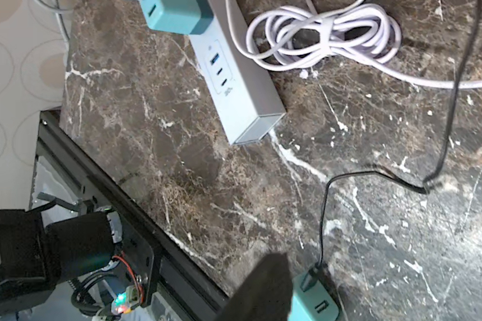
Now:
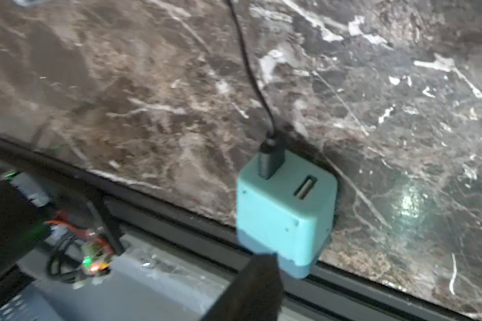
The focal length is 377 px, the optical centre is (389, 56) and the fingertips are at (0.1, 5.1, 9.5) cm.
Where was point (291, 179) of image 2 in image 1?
[315, 298]
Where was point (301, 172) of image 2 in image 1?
[321, 296]
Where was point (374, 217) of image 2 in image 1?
out of view
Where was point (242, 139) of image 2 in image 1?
[292, 260]
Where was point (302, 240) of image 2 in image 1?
out of view
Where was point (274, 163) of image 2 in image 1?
[310, 283]
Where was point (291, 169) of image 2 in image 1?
[317, 291]
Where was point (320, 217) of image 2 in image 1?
out of view
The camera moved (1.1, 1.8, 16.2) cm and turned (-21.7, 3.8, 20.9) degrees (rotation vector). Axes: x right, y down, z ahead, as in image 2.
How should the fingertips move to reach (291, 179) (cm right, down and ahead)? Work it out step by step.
Same point in image 1: (315, 298)
Lens distortion: small, but non-square pixels can throw off triangulation
Depth by eye ≈ 16.7 cm
Right of the camera ≈ -4.3 cm
Down from the camera ≈ 5.1 cm
From the fingertips = (right, down, depth) - fingertips = (-4.3, 5.1, 16.7) - (0.1, 5.1, 9.5) = (-4.4, 0.0, 7.2) cm
Would the fingertips close on that exact spot? no
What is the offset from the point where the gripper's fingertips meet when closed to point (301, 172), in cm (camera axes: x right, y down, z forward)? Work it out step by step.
Same point in image 1: (321, 296)
Lens distortion: small, but non-square pixels can throw off triangulation
Depth by eye ≈ 17.1 cm
Right of the camera ≈ -4.0 cm
Down from the camera ≈ 4.9 cm
From the fingertips = (right, down, depth) - fingertips = (-4.0, 4.9, 17.1) - (0.1, 5.1, 9.5) = (-4.1, -0.2, 7.6) cm
Would the fingertips close on that exact spot? no
